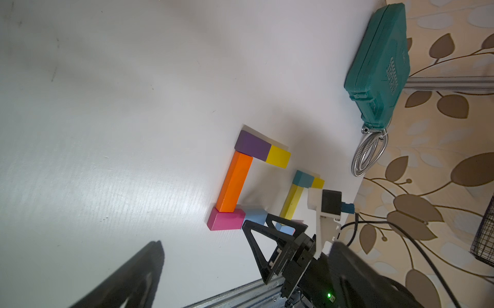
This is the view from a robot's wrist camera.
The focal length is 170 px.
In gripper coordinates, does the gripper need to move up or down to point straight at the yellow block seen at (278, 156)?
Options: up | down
down

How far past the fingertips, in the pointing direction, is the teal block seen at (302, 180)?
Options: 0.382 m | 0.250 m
0.250 m

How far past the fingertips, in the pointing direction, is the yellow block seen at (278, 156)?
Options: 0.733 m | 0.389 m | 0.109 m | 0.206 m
0.206 m

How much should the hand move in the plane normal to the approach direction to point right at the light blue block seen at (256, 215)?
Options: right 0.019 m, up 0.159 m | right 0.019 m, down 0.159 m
right 0.019 m, down 0.159 m

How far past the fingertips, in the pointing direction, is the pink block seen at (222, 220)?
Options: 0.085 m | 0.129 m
0.129 m

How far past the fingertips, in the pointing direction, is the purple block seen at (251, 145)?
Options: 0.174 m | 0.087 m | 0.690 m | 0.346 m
0.174 m

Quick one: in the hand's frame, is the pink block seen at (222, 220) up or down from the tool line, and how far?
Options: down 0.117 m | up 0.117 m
down 0.117 m

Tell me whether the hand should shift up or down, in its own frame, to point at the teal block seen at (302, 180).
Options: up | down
down

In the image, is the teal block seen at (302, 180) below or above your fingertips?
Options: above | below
above

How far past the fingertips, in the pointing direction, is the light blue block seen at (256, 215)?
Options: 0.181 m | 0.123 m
0.181 m

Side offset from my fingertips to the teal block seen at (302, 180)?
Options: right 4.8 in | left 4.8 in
right 4.8 in

